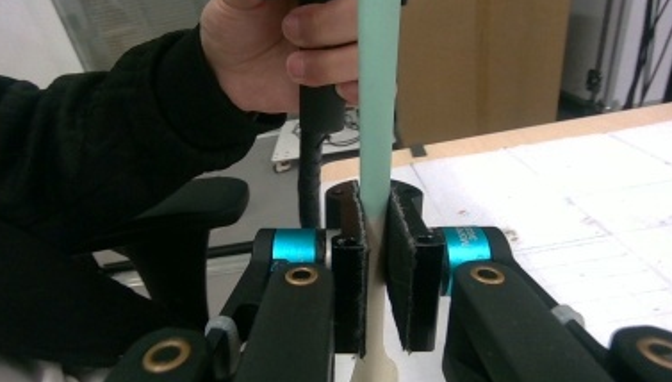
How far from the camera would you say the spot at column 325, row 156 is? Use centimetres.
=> 195.9 centimetres
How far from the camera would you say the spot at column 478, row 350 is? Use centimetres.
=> 6.1 centimetres
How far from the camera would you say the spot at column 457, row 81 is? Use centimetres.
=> 173.7 centimetres
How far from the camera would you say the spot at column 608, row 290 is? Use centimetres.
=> 27.8 centimetres
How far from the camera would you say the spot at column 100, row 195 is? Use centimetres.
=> 29.9 centimetres
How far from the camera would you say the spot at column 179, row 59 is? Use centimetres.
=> 24.5 centimetres
